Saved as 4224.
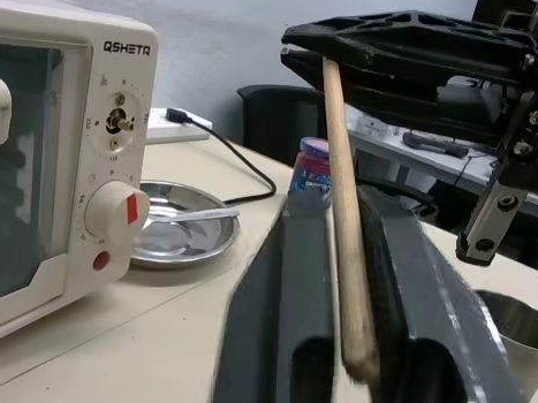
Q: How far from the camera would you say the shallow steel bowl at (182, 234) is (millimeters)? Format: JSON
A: {"value_mm": 483}
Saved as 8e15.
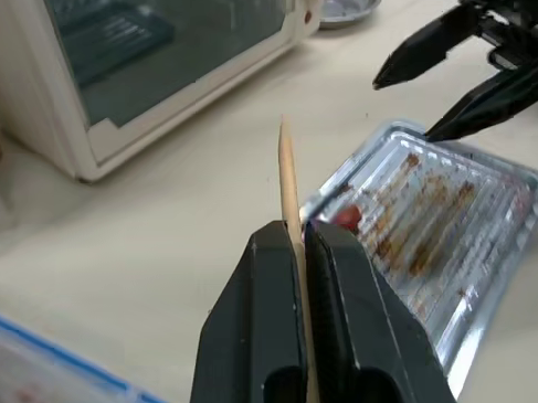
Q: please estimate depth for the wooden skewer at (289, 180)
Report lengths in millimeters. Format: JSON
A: {"value_mm": 119}
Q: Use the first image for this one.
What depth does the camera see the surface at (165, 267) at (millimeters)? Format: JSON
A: {"value_mm": 420}
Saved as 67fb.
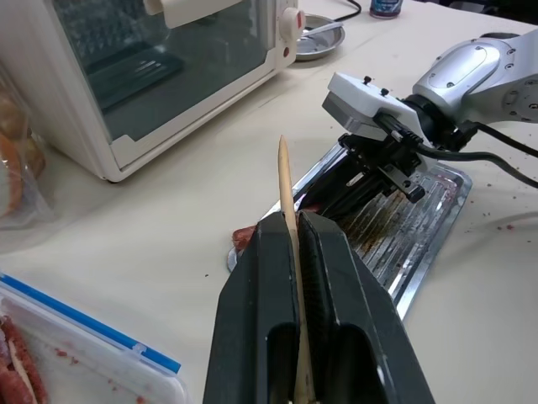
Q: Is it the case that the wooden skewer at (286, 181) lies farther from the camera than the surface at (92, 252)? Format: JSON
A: {"value": false}
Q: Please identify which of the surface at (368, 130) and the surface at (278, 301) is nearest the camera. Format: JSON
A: {"value": "surface at (278, 301)"}
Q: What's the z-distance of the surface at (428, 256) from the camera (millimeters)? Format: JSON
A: {"value_mm": 271}
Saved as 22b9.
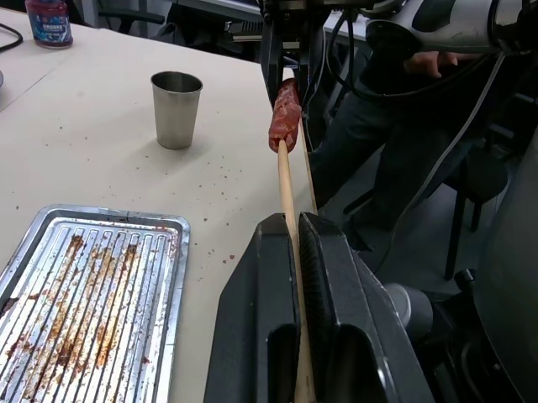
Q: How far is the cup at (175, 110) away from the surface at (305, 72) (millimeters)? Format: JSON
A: {"value_mm": 233}
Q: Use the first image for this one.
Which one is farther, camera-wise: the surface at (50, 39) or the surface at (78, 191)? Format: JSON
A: {"value": "surface at (78, 191)"}
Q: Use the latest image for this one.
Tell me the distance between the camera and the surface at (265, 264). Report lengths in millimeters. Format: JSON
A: {"value_mm": 69}
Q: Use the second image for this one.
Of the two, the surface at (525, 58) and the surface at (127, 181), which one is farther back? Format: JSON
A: {"value": "surface at (127, 181)"}
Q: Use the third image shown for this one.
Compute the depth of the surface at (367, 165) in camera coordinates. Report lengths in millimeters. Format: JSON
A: {"value_mm": 272}
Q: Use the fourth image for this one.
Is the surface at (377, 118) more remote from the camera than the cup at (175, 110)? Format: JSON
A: {"value": true}
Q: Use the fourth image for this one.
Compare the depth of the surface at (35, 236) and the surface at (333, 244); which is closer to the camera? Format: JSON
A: {"value": "surface at (333, 244)"}
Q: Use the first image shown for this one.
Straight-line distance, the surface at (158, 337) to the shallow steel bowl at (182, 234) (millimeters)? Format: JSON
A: {"value_mm": 158}
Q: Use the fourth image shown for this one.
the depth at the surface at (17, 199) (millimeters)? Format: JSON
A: {"value_mm": 331}
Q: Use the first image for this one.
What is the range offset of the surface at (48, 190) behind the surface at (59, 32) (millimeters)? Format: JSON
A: {"value_mm": 39}
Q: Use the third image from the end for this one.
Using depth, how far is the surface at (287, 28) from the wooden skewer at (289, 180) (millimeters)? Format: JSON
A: {"value_mm": 358}
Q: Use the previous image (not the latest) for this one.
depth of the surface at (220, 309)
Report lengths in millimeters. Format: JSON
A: {"value_mm": 68}
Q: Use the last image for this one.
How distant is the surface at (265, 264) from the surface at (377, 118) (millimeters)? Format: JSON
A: {"value_mm": 916}
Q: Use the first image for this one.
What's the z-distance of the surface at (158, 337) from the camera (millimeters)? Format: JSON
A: {"value_mm": 339}
